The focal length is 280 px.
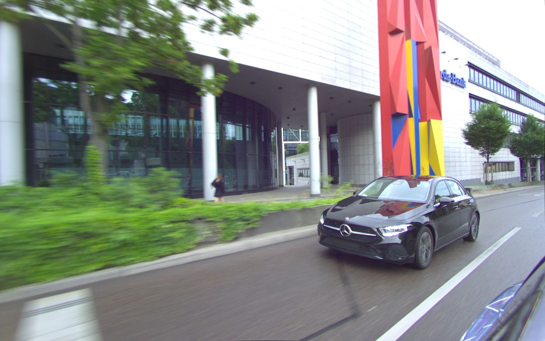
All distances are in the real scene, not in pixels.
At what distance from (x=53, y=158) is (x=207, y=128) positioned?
7.09m

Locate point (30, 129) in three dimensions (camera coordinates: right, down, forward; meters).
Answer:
(-10.57, -1.63, 12.49)

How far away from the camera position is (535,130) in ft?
109

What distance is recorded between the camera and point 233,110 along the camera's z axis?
1998 cm

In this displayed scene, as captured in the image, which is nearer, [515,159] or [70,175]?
[70,175]

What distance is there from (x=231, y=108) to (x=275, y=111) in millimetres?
8074

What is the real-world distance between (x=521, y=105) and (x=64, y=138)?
61.0m

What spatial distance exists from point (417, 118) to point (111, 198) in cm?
1467

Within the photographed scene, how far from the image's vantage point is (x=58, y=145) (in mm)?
13069

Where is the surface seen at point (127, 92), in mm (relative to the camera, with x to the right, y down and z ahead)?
(-3586, -1834, 7162)

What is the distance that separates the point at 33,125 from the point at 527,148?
48.6 m

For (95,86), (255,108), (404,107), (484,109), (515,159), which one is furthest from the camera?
(515,159)

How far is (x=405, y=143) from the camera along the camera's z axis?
1466 centimetres

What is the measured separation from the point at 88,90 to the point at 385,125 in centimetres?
1274

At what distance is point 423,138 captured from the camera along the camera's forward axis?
16548 mm

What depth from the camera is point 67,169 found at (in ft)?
22.6

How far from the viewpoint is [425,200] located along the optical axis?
16.0 feet

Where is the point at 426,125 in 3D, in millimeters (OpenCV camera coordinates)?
(9171, -2358, 16426)

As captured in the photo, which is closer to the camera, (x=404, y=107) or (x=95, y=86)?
(x=95, y=86)

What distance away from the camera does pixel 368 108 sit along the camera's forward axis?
2718 centimetres

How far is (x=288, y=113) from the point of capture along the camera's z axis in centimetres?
2843

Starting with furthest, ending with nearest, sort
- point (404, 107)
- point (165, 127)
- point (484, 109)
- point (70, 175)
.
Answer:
point (484, 109) → point (165, 127) → point (404, 107) → point (70, 175)

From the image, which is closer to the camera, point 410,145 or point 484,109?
point 410,145
